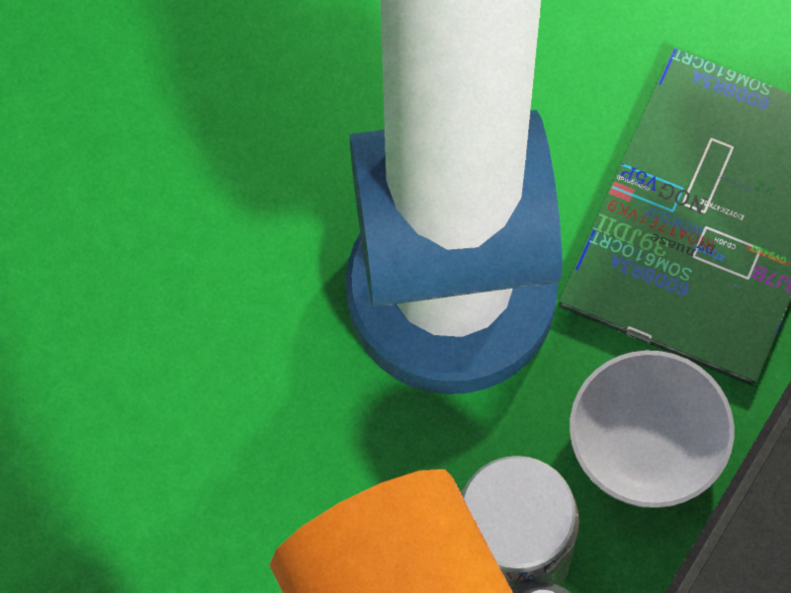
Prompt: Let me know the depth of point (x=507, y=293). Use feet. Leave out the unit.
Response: 5

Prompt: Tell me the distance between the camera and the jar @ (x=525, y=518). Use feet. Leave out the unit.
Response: 5

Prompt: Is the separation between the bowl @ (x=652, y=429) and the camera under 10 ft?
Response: Yes.

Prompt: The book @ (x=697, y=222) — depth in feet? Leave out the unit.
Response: 5

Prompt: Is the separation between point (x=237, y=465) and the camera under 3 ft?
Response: No.

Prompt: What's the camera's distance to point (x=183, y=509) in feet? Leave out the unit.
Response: 5

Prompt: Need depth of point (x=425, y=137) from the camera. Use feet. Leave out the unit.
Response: 4

